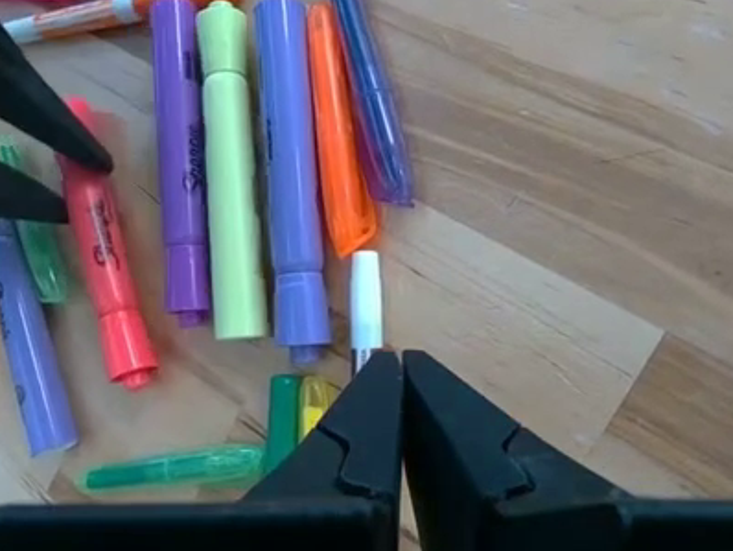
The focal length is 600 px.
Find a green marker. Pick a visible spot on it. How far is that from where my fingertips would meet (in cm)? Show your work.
Where the fingertips would meet: pixel (406, 373), depth ≈ 10.9 cm
Green marker: pixel (236, 273), depth ≈ 19.8 cm
Forward = object depth - fingertip depth = 19.8 - 10.9 = 8.9 cm
Right of the fingertips ≈ -4.7 cm
Down from the fingertips ≈ -1.8 cm
Total distance = √(forward² + right² + down²) = √(8.9² + (-4.7)² + (-1.8)²) = 10.2 cm
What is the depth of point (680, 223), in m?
0.16
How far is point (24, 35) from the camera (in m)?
0.27
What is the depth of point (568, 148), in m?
0.17
